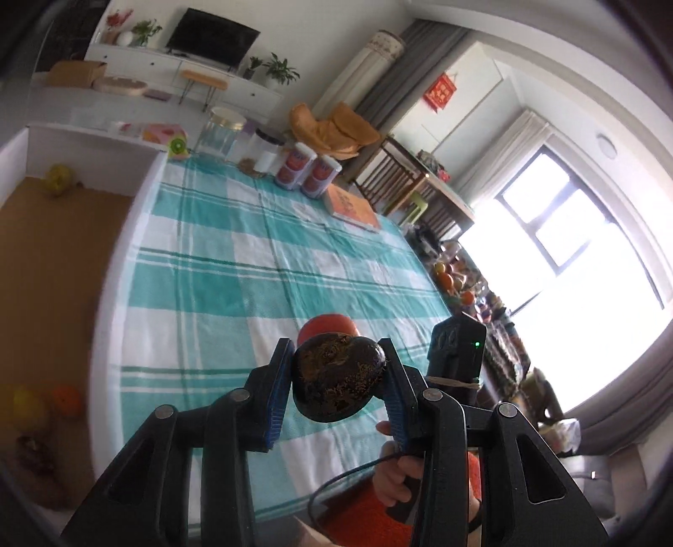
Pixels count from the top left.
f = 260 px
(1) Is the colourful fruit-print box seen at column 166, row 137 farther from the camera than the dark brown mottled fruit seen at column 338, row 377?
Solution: Yes.
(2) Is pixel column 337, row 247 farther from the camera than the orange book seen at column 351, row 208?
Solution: No.
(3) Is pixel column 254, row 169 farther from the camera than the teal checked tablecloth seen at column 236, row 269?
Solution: Yes.
